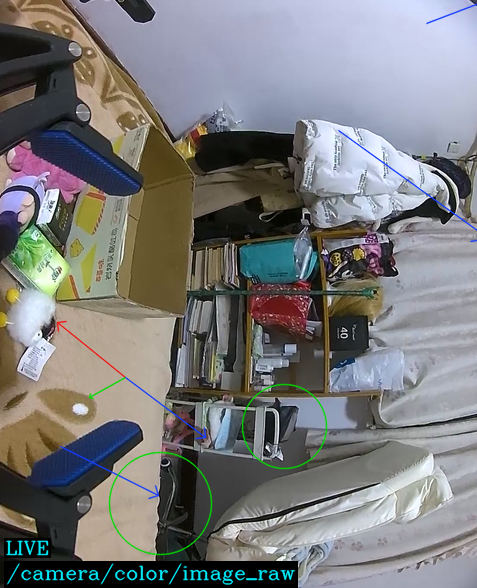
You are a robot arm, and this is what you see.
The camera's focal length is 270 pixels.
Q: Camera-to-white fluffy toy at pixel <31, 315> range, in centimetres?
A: It's about 20.3 cm away.
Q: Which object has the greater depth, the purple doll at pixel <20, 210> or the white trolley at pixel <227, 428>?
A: the white trolley
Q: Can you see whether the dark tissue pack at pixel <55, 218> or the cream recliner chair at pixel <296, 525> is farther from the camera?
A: The cream recliner chair is further away.
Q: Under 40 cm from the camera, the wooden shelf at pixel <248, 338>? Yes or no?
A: No
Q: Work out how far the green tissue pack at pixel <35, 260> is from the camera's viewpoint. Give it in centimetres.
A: Somewhere near 21.8 cm.
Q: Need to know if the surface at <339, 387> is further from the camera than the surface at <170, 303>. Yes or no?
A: Yes
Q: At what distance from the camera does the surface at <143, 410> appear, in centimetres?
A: That's 42.5 cm.
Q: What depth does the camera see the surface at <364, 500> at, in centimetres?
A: Somewhere near 49.6 cm.
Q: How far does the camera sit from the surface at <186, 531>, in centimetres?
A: Looks like 76.5 cm.
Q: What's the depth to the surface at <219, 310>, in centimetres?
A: The depth is 118.5 cm.
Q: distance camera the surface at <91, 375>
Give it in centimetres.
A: Roughly 32.1 cm.
